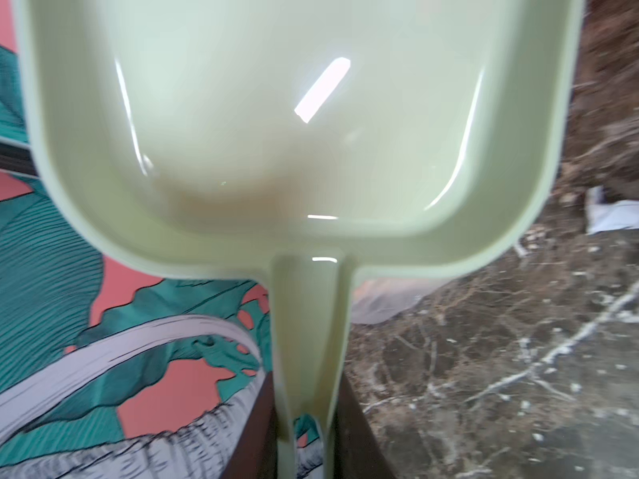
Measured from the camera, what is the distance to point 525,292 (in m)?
0.356

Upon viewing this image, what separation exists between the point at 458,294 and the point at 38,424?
555mm

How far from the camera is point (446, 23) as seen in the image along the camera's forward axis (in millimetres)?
69

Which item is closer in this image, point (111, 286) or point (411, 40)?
point (411, 40)

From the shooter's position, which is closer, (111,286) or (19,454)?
(19,454)

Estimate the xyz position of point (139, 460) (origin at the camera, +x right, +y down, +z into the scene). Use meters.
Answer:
(-0.241, 0.275, 0.352)

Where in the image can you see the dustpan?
(294, 125)

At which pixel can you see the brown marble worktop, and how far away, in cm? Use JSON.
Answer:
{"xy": [511, 373], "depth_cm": 35.6}

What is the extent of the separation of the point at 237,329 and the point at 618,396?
553mm

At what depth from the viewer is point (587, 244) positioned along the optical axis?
0.325 metres

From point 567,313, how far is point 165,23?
439 millimetres

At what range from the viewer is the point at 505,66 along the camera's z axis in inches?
2.82

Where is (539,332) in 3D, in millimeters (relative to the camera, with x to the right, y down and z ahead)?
(265, 105, 344)

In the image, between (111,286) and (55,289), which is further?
(111,286)

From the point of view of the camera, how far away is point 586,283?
0.323 metres

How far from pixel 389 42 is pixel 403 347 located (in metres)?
0.445

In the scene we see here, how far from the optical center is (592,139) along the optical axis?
0.332 meters

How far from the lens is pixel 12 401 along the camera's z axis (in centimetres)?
29.7

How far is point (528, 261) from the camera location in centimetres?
35.7
